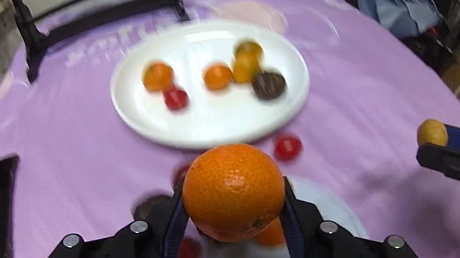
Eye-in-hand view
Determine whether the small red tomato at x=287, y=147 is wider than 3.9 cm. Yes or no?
no
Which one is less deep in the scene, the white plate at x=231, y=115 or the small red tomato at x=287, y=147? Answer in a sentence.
Between the white plate at x=231, y=115 and the small red tomato at x=287, y=147, the lens is nearest to the small red tomato.
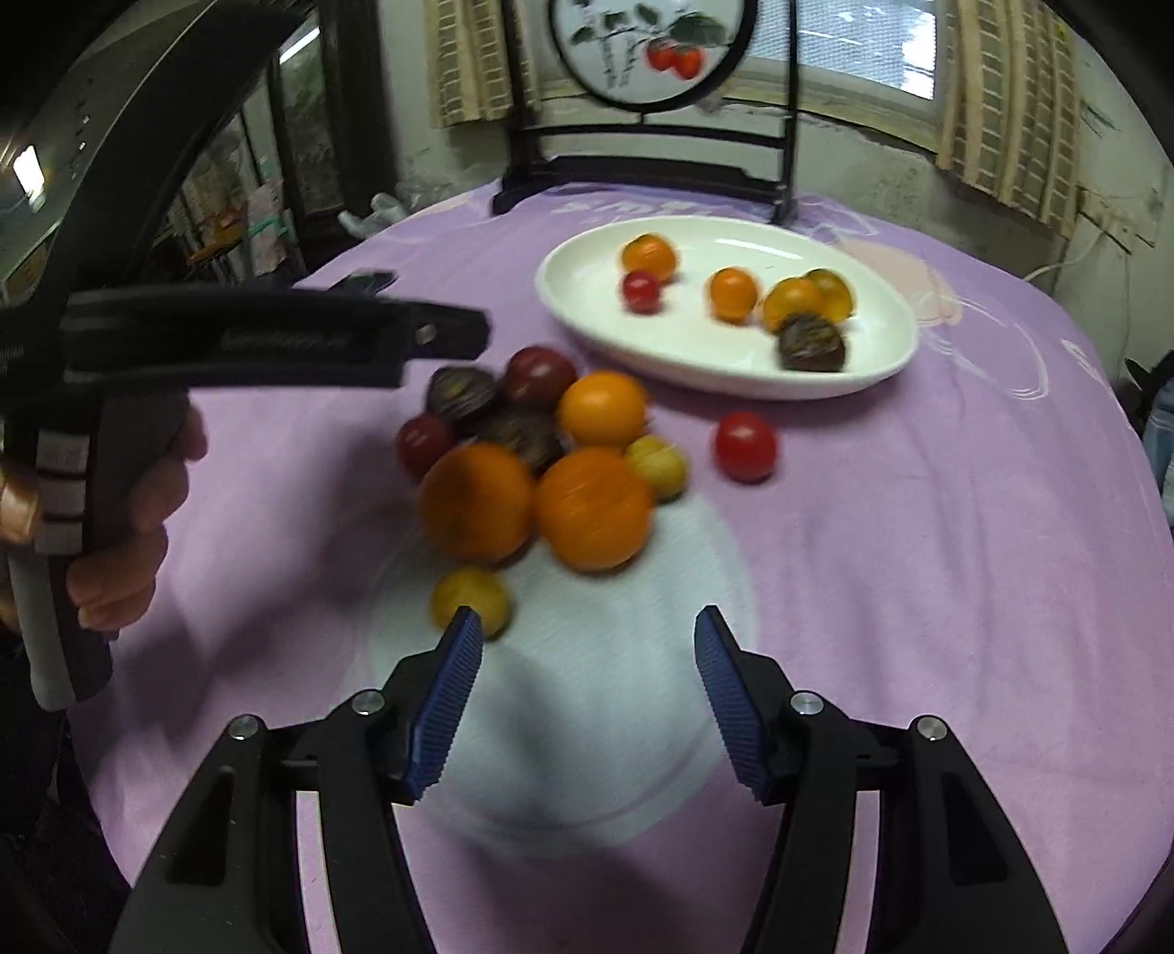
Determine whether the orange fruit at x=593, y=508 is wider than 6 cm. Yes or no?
no
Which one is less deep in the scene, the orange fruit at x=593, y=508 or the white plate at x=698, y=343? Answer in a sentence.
Between the orange fruit at x=593, y=508 and the white plate at x=698, y=343, the lens is nearest to the orange fruit.
